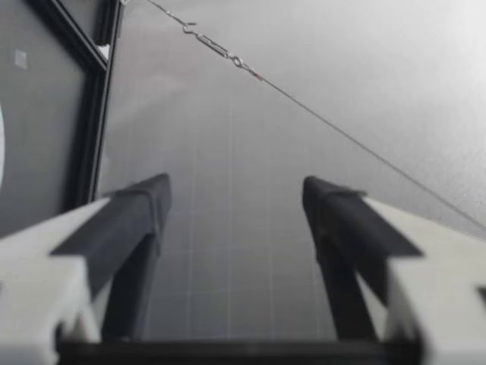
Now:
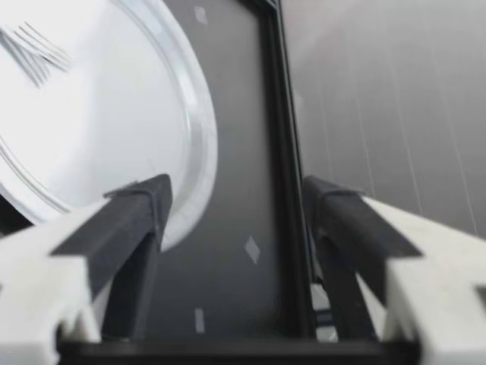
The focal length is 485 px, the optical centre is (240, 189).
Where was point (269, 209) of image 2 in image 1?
hidden
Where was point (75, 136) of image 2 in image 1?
out of view
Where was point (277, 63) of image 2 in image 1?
[93, 121]
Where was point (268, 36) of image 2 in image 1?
[91, 92]
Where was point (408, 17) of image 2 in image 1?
[218, 115]
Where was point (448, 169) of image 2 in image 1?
[219, 259]
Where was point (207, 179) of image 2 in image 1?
out of view
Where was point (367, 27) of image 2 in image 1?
[182, 113]
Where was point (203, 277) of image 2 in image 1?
out of view
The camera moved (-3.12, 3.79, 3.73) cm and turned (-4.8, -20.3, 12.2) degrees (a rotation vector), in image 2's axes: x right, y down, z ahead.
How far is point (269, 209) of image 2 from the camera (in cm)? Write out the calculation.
Same point in image 1: hidden, so can't triangulate
Estimated depth ≈ 56.2 cm
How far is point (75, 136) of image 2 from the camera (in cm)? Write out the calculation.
Same point in image 1: out of view, so can't triangulate
Estimated depth ≈ 35.4 cm
